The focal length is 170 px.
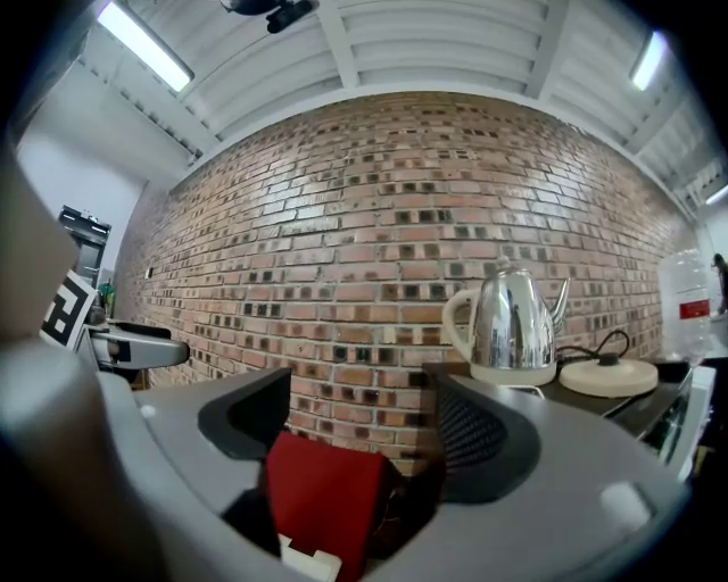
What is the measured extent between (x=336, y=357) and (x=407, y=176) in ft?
2.202

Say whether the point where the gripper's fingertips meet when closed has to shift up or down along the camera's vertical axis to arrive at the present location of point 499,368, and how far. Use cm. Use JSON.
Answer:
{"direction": "down", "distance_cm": 7.8}

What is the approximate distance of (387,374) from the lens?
1.475 ft

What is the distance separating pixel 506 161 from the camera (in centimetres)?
49.4

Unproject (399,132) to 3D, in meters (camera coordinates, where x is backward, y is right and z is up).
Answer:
(-0.623, 0.159, 0.720)

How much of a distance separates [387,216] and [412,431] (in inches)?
26.32

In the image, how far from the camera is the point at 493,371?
0.229 meters

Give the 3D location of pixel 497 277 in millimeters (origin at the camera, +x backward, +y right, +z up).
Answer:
(-275, 248, 19)

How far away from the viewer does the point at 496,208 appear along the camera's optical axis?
0.473 meters

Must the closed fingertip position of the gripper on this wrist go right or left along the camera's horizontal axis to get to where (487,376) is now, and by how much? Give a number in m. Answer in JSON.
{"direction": "right", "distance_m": 0.213}

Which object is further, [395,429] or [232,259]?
[232,259]

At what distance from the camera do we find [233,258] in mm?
660

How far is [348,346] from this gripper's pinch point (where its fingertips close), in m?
0.401

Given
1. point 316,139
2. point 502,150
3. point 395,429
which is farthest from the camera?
point 316,139

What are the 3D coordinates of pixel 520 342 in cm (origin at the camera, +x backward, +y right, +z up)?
(-21.3, 24.9, -8.8)

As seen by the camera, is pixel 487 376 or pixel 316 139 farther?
pixel 316 139

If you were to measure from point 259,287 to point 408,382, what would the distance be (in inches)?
23.90

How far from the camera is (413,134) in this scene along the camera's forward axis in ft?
1.984

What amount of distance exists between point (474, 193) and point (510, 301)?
458mm

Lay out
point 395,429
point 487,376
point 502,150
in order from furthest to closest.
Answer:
point 502,150 → point 395,429 → point 487,376

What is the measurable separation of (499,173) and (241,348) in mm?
1218

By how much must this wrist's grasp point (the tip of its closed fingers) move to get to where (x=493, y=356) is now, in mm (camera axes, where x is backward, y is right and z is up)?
(-134, 223, -63)

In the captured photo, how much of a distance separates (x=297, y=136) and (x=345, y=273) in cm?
92.8

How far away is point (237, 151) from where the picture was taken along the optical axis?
0.919 metres

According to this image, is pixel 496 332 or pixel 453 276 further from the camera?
pixel 453 276

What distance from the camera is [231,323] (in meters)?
0.595

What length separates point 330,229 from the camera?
576mm
